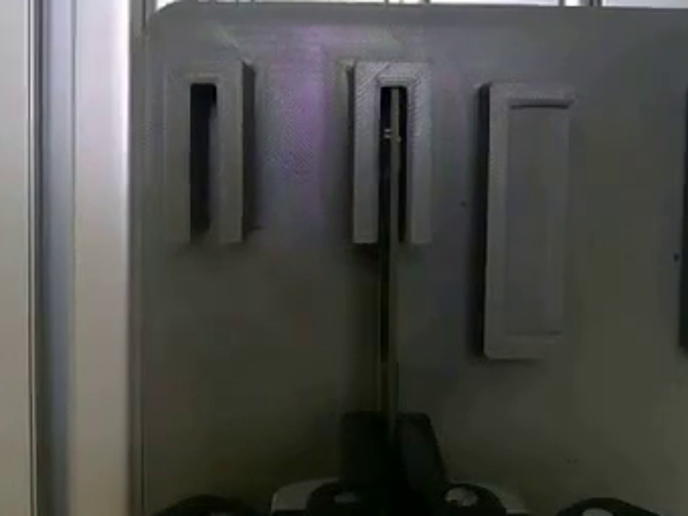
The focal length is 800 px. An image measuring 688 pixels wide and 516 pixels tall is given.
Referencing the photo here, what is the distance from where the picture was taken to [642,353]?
18.1 cm

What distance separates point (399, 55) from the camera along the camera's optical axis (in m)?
0.170

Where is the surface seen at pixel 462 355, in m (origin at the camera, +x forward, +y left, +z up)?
(0.179, -0.026, -0.021)

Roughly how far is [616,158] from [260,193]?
0.078m

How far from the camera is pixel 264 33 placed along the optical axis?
6.60 inches

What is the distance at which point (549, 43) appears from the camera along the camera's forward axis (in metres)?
0.171

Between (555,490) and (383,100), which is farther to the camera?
(555,490)

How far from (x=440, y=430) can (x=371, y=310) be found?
1.23 inches

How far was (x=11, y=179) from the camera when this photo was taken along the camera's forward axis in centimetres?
17.7

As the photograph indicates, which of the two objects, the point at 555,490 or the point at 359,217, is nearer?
the point at 359,217

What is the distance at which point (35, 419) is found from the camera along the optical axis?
7.24 inches

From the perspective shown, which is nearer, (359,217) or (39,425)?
(359,217)

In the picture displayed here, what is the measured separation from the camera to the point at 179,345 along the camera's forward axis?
0.176m

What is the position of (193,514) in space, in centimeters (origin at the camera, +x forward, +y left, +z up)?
(10.3, 1.9, -3.2)

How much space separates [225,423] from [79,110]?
3.04 inches

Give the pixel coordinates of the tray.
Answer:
(612, 488)

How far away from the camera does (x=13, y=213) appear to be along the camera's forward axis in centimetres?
17.8

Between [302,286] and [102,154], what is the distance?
0.054m
